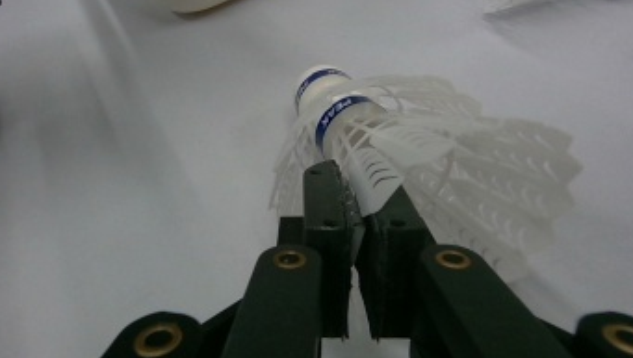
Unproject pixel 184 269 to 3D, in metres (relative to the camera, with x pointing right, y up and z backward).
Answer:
(-0.047, -0.032, -0.142)

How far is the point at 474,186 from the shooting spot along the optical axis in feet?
0.398

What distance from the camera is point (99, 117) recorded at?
0.670 feet

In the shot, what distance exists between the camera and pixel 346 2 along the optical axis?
231mm

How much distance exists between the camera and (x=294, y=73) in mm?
200

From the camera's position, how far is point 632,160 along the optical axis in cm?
13.9

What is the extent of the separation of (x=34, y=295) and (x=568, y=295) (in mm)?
178

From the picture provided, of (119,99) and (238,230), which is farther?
(119,99)

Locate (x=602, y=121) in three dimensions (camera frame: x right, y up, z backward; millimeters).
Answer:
(107, 21, -150)

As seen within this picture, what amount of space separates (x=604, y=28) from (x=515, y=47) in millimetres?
40

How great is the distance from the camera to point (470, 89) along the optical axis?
0.563 feet

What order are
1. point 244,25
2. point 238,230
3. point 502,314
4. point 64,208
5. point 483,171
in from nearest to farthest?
1. point 502,314
2. point 483,171
3. point 238,230
4. point 64,208
5. point 244,25

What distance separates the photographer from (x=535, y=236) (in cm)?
11.8

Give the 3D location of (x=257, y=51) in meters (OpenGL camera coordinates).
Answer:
(-0.032, 0.070, -0.217)

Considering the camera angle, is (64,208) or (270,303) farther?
(64,208)

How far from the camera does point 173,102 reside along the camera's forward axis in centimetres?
20.1

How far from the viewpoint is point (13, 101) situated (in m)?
0.227

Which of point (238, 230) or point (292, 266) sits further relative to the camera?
point (238, 230)

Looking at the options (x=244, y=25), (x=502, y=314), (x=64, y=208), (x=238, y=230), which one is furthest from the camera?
(x=244, y=25)

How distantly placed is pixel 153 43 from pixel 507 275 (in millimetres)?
225

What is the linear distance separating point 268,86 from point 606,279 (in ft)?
0.503

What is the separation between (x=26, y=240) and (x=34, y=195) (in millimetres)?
24

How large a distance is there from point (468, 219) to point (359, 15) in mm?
147
